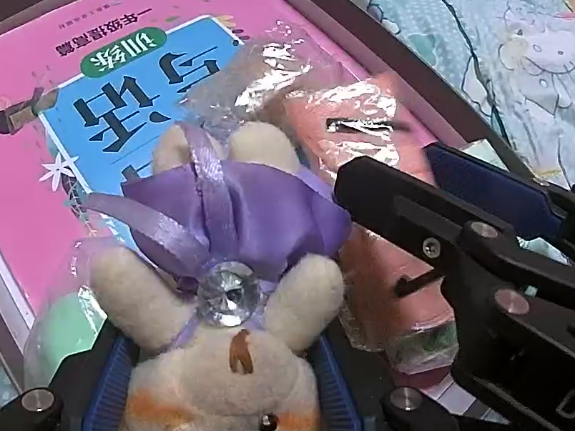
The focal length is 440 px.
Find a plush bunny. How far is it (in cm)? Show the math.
Pixel: (242, 233)
Endpoints: (103, 309), (341, 300)
Span in pixels = √((341 − 103)² + (309 − 300)²) = 238 px
Physical span ≈ 5.6 cm
Distance = focal length × physical span ÷ span in pixels = 440 × 5.6 ÷ 238 = 10.4 cm
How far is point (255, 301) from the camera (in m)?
0.098
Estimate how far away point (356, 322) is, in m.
0.139
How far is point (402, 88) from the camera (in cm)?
21.6
